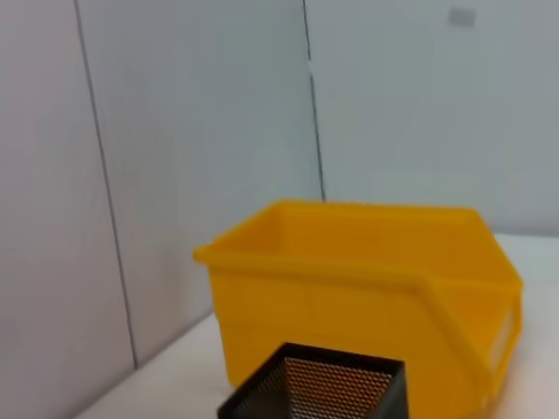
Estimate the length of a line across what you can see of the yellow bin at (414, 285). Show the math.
Real span ≈ 23.5 cm
Edge pixels: (215, 307), (520, 319)
Apparent span = sqrt((520 - 215)^2 + (319 - 307)^2) = 305 px
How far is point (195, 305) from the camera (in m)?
0.703
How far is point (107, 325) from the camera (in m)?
0.594
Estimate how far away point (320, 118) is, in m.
0.944
